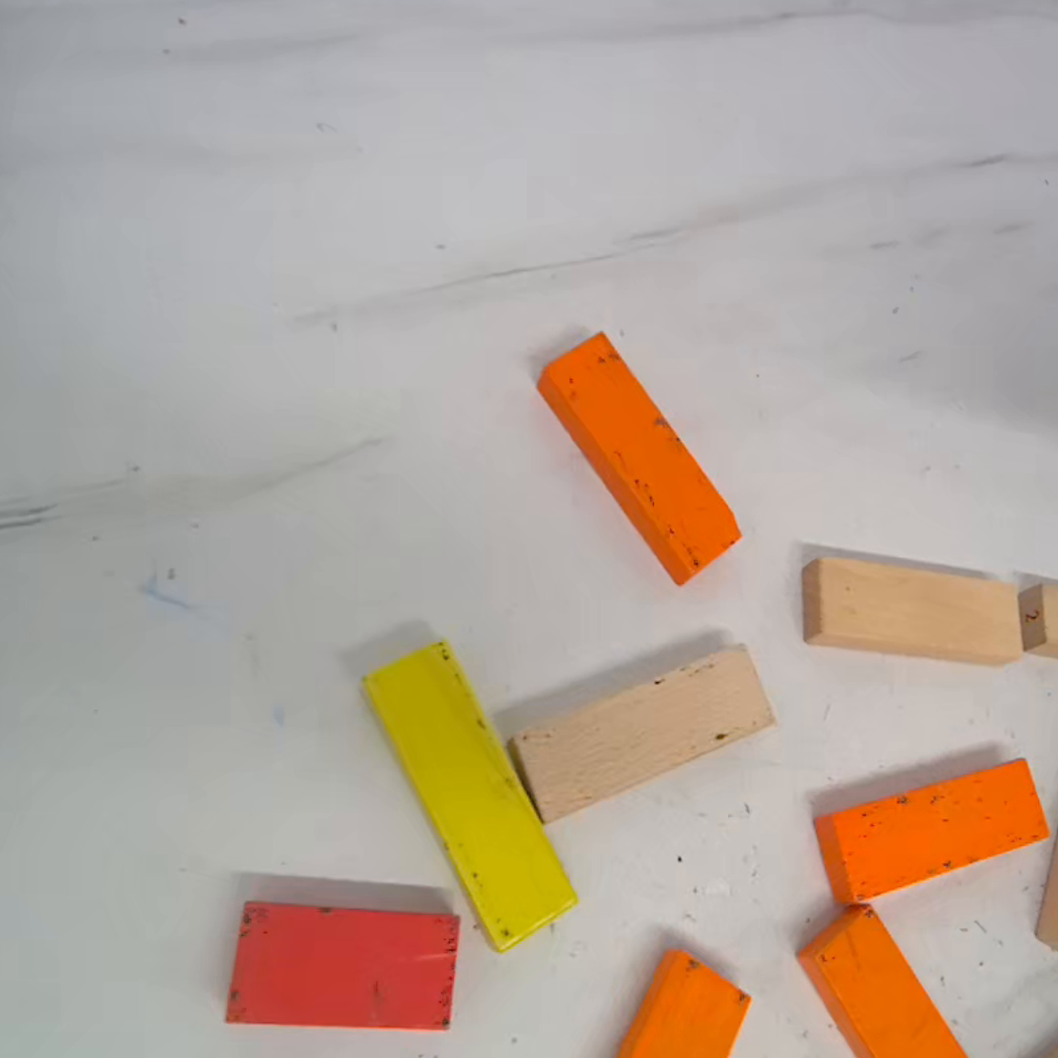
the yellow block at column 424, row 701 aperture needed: 0.029 m.
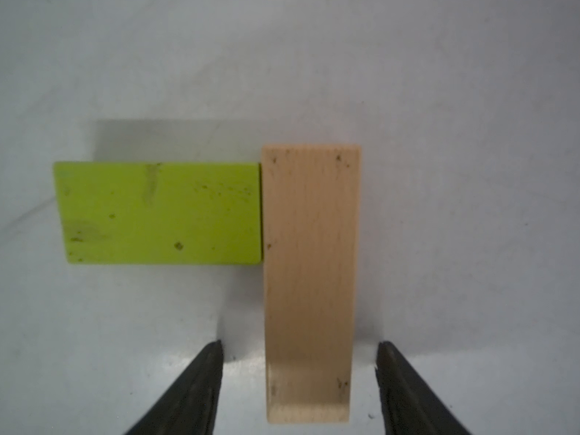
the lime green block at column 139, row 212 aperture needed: 0.028 m.
